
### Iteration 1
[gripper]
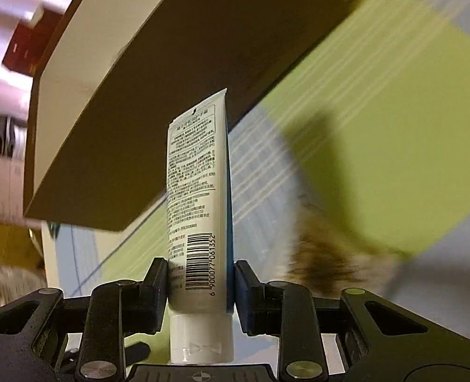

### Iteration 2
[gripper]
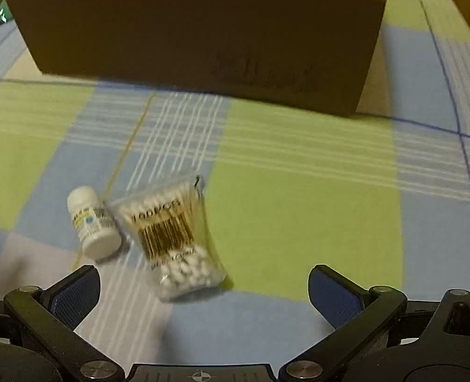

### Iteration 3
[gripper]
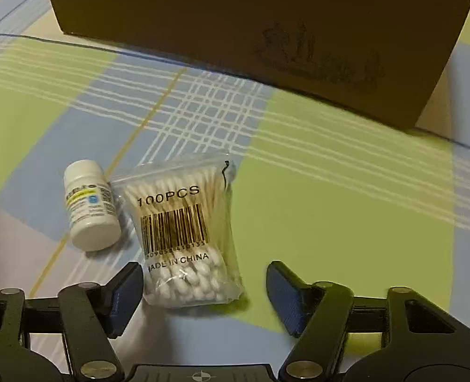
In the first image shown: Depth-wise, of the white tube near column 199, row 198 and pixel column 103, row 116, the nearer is the white tube near column 199, row 198.
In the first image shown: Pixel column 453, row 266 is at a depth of 152 mm.
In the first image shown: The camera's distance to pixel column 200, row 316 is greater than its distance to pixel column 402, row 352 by 61 mm.
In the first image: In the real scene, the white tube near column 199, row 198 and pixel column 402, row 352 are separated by 90 mm, point to point.
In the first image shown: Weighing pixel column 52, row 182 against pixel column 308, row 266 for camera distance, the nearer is pixel column 308, row 266.
